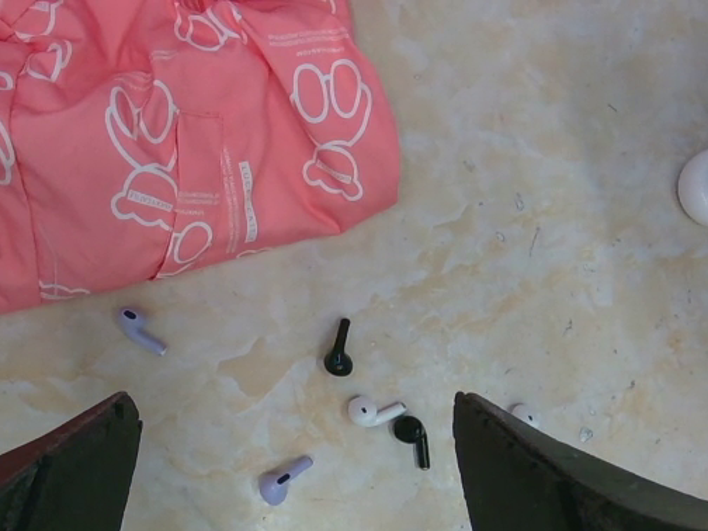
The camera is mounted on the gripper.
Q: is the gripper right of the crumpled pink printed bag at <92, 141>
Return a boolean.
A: True
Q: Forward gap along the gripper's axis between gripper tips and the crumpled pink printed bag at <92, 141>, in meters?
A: Still 0.118 m.
